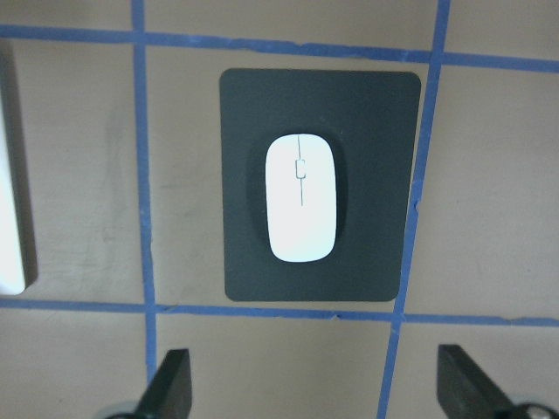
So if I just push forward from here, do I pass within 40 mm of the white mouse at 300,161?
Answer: Nope.
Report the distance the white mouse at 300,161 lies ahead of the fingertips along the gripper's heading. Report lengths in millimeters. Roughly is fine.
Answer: 180
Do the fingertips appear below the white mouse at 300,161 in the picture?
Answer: Yep.
